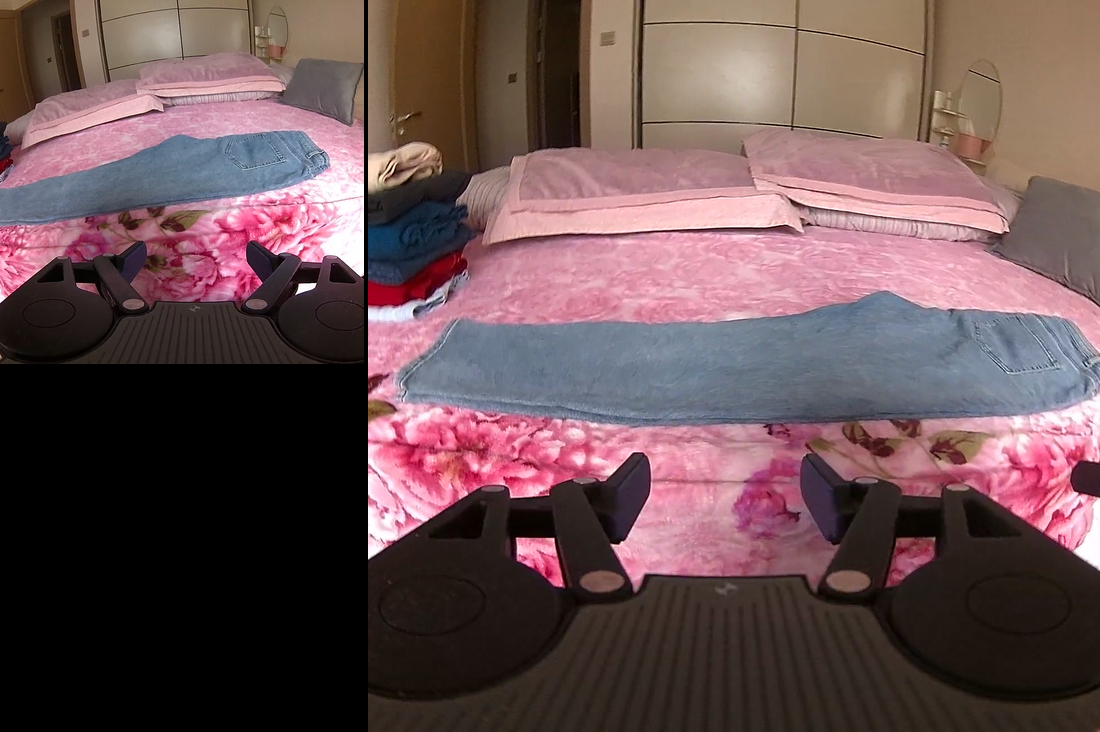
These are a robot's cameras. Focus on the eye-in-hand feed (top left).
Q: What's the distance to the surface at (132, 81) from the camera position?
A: That's 105.5 centimetres.
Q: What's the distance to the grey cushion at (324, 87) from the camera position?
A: That's 78.6 centimetres.
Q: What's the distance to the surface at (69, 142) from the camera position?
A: That's 86.7 centimetres.
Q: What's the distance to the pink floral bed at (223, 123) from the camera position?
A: That's 79.6 centimetres.
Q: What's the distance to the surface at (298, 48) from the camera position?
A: That's 131.2 centimetres.
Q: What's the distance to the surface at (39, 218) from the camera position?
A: That's 40.1 centimetres.
